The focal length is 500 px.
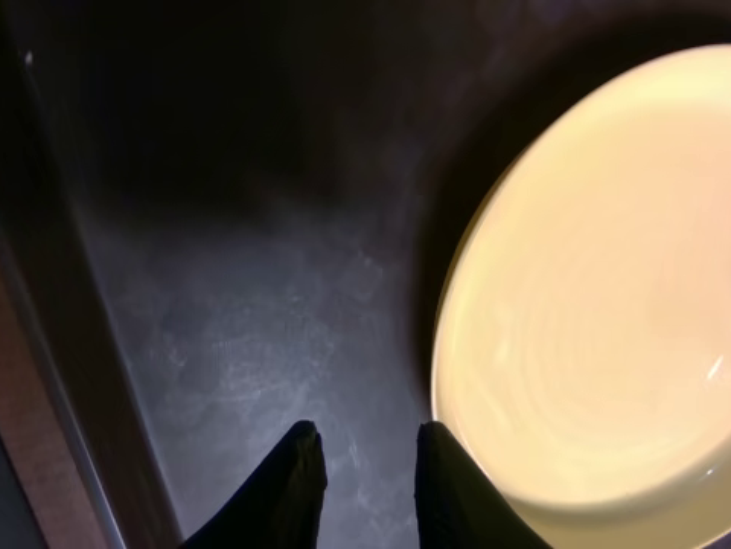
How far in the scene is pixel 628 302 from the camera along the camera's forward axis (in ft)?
0.59

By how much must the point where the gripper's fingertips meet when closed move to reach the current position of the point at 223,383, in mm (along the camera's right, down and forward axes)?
(-42, -1, 55)

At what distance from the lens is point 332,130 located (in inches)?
5.51

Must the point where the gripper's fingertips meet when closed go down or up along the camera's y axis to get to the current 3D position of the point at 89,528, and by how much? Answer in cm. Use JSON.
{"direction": "down", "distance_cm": 4.4}

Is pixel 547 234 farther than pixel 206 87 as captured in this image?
Yes

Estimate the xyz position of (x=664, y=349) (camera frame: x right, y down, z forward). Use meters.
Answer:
(0.114, 0.029, 0.189)

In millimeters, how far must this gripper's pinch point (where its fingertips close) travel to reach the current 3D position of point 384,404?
73

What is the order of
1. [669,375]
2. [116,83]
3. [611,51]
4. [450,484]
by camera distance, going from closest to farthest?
[450,484], [116,83], [611,51], [669,375]

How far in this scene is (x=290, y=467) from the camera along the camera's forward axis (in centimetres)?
7.6

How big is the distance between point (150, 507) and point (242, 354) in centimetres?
5.8

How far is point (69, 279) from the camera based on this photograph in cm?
13.1

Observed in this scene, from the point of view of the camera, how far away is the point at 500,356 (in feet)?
0.55

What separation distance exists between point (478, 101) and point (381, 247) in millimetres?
53

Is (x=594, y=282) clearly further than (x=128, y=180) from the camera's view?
Yes

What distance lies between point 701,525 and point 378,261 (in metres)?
0.18

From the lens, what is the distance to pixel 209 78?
0.13m

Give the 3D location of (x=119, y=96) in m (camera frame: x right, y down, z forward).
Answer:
(-0.062, -0.045, 0.124)

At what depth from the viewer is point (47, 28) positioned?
11.7cm

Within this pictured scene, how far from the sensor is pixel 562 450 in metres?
0.19

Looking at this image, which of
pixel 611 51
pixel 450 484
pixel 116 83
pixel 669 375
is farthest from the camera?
pixel 669 375

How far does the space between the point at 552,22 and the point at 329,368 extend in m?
0.13

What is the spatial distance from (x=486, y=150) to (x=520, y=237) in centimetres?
3.0

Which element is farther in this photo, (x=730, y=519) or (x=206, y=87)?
(x=730, y=519)

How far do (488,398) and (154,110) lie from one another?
0.448 ft

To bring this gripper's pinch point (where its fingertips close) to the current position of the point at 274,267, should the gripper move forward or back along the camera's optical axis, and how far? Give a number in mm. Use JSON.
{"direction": "forward", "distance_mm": 50}

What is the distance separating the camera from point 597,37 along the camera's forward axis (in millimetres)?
153

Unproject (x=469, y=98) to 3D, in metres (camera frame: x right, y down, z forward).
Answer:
(0.031, -0.052, 0.148)
